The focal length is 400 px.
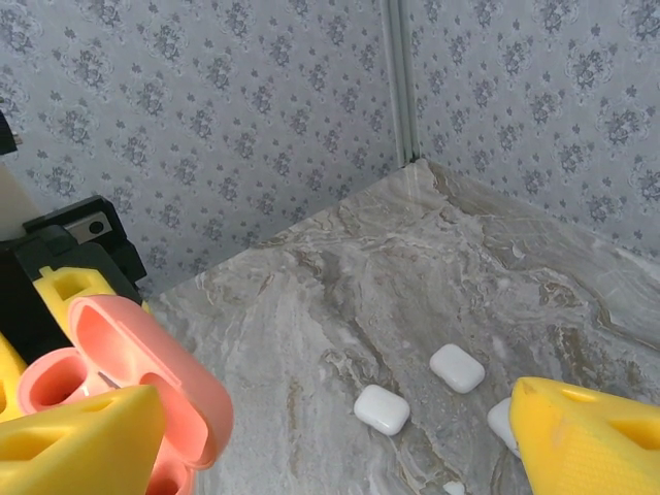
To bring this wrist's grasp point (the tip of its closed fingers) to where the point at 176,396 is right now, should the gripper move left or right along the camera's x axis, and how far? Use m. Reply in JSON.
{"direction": "left", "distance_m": 0.039}

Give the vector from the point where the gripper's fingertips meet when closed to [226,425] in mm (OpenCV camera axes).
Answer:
(-28, 9, 8)

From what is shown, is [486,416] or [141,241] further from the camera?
[141,241]

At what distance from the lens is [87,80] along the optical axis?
571 millimetres

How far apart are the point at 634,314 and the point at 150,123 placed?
0.74 m

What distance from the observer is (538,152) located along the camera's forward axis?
64.9 centimetres

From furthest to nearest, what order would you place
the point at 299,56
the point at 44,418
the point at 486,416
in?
the point at 299,56, the point at 486,416, the point at 44,418

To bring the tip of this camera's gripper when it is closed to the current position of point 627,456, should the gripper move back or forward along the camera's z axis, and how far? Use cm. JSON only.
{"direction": "back", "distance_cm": 3.4}

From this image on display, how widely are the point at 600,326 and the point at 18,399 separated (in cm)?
56.6

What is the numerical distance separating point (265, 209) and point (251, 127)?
171 millimetres

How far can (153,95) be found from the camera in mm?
623

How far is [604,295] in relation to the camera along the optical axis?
1.711 ft

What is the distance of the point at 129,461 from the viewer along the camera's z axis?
81 mm

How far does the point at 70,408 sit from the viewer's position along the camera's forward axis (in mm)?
78

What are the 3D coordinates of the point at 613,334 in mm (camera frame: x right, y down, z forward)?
(338, 104, 478)

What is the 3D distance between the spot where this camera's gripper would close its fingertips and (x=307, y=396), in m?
0.43

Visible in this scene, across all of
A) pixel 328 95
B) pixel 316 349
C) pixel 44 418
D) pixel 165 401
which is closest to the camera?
pixel 44 418

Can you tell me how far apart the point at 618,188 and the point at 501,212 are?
0.17 metres

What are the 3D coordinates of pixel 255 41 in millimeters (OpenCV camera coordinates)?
(-127, -343, 665)

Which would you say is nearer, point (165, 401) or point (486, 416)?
point (165, 401)

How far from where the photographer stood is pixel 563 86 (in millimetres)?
563

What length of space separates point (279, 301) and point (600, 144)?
0.52m

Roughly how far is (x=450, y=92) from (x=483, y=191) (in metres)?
0.20

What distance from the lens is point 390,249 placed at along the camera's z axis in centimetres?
68.1

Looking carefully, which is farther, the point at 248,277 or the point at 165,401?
the point at 248,277

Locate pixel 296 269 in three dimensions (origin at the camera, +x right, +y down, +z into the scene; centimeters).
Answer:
(-6.0, 3.7, 68.9)

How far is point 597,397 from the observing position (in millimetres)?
78
